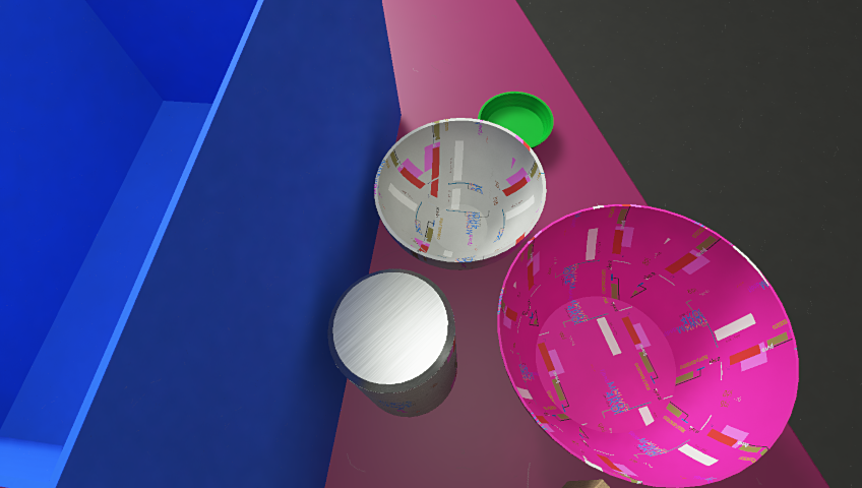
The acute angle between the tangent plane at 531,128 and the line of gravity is 90°.
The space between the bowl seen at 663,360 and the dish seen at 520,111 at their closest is 0.125 m.
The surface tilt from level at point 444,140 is 73°.
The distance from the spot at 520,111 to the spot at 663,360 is 0.262 m.
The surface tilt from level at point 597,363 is 0°.
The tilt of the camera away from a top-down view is 27°.
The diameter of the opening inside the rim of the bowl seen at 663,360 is 0.168 m.
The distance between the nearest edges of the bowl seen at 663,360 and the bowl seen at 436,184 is 0.012 m.
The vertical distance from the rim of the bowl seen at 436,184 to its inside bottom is 0.068 m.
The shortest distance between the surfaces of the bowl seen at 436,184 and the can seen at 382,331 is 0.027 m.
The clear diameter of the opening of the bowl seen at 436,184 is 0.124 m.
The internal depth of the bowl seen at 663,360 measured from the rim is 0.085 m.
